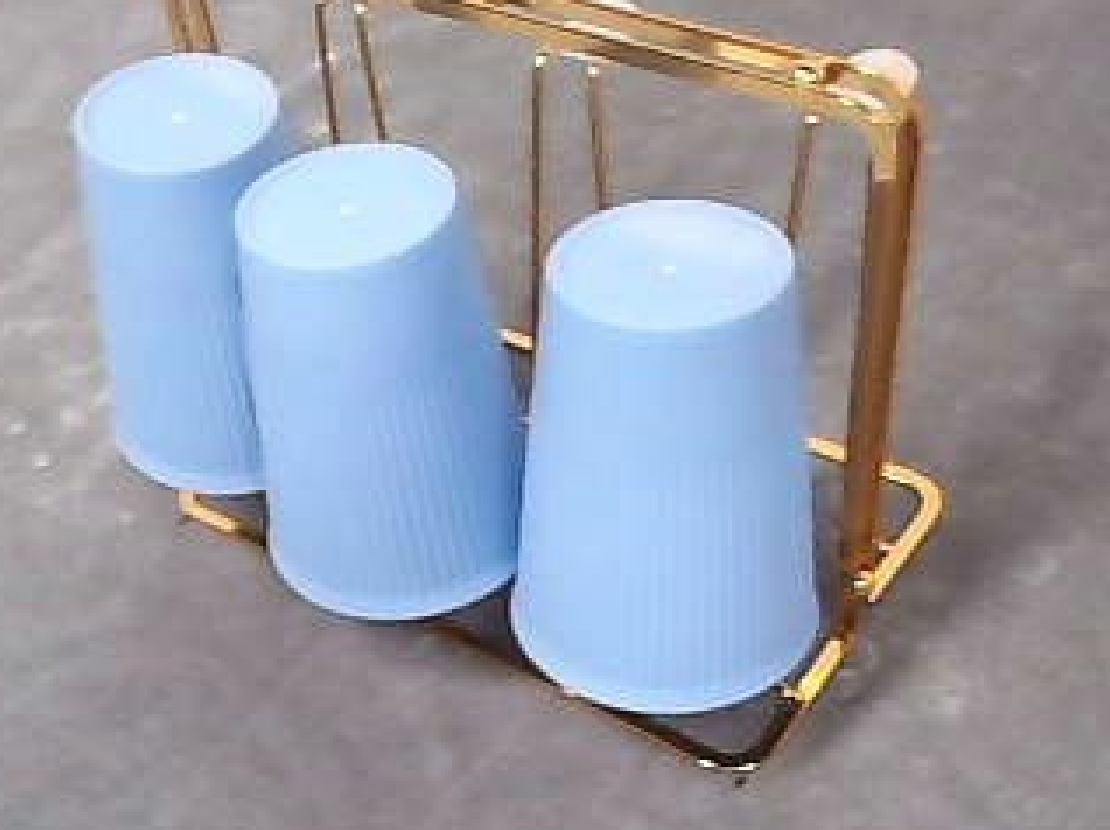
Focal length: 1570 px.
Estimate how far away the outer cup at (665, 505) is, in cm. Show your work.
Real span ≈ 12.2 cm
Endpoints: (665, 201), (665, 712)
Span in the image = 712 - 201 = 511 px
Distance = focal length × real span / span in the image = 1570 × 12.2 / 511 = 37.5 cm
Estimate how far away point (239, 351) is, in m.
0.438
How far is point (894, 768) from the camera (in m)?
0.434
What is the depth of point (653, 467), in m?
0.352
